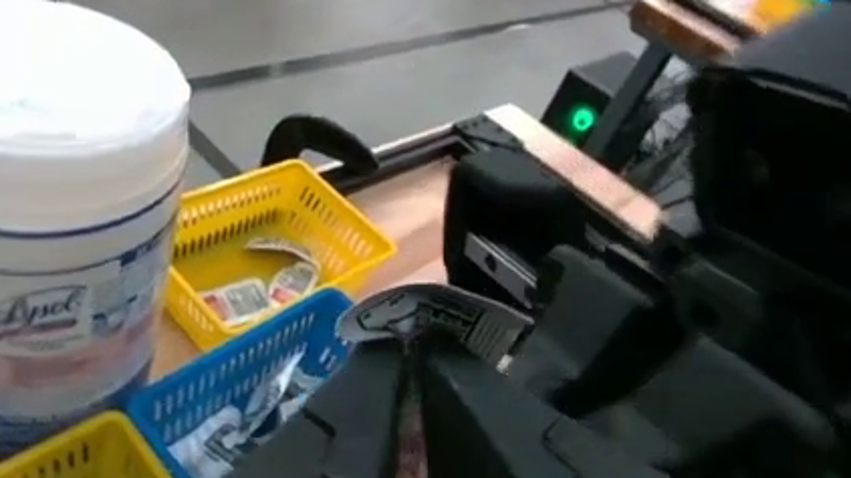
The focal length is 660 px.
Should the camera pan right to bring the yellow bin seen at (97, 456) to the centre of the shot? No
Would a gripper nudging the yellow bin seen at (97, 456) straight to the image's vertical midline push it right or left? Right
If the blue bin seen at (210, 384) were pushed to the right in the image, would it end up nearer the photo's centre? Yes
